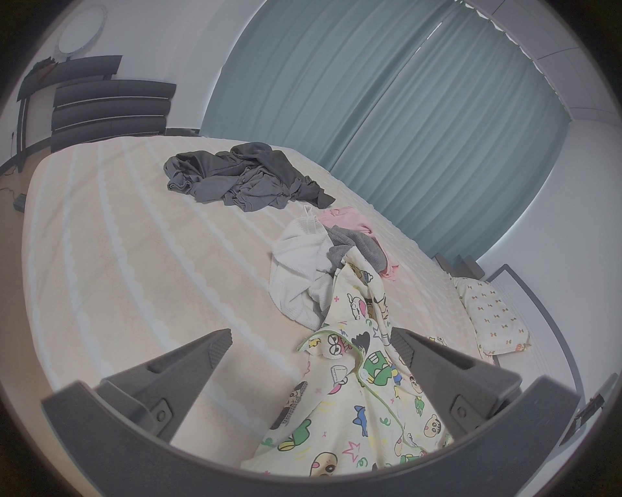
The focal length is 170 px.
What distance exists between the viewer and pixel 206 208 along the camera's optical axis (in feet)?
0.963

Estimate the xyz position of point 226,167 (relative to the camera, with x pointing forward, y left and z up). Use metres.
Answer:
(0.330, 0.187, 0.182)

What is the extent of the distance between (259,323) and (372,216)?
0.895m

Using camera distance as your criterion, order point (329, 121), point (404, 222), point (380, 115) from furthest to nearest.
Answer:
point (404, 222) > point (329, 121) > point (380, 115)

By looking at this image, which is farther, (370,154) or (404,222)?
(404,222)

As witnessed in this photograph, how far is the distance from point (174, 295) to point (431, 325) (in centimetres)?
61.7

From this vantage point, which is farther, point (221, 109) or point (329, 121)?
point (221, 109)

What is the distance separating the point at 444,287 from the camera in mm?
810

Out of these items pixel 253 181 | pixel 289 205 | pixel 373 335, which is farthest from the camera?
pixel 289 205

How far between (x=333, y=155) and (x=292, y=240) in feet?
4.101

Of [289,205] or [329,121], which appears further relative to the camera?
[329,121]

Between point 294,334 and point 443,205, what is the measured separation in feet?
5.101

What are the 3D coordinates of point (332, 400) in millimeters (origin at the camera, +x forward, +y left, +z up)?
(155, -27, -181)

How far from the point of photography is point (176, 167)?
0.290 metres

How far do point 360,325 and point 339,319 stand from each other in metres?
0.032

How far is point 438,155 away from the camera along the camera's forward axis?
39.73 inches

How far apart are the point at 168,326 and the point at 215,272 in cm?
9.8

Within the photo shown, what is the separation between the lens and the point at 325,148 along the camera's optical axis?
1.270 meters

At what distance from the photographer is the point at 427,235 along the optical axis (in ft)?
4.313

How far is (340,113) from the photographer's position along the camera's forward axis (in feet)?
3.627

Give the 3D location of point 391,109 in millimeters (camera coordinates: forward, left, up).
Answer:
(974, -620, 1065)

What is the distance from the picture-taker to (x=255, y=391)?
0.464ft

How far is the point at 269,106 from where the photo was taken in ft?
4.115
